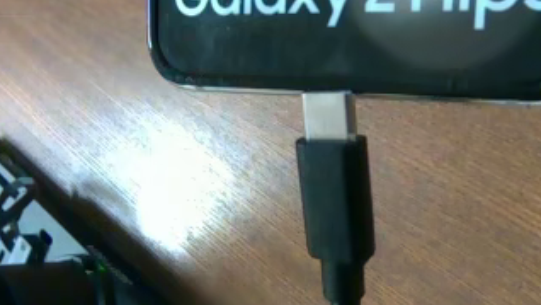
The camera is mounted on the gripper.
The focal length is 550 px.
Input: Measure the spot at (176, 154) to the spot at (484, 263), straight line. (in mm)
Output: Around 213 mm.
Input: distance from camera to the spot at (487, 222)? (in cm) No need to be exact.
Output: 26 cm from the camera.
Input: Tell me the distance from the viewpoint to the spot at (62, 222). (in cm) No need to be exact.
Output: It's about 40 cm away.
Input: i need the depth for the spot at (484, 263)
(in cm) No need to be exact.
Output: Roughly 25 cm from the viewpoint.
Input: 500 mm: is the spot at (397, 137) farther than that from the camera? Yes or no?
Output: no
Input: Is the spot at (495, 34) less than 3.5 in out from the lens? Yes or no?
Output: yes
